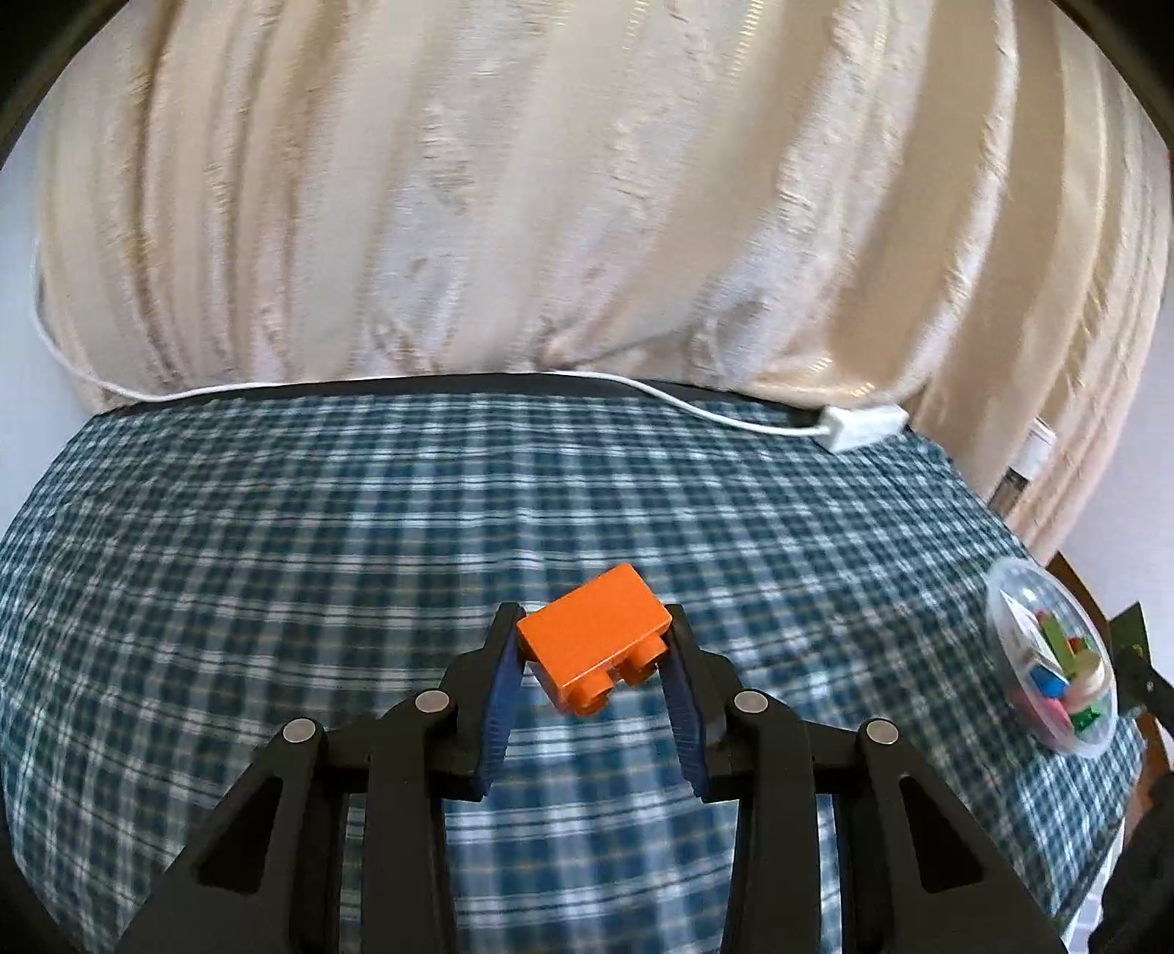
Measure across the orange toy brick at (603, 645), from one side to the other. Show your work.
Real size: about 2.7 cm
Edge pixels: (569, 592), (629, 684)
Size in the image = sqrt((629 - 569)^2 + (684 - 592)^2) = 110 px
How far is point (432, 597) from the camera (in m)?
0.242
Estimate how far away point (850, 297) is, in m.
0.449
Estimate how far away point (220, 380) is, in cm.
37.6
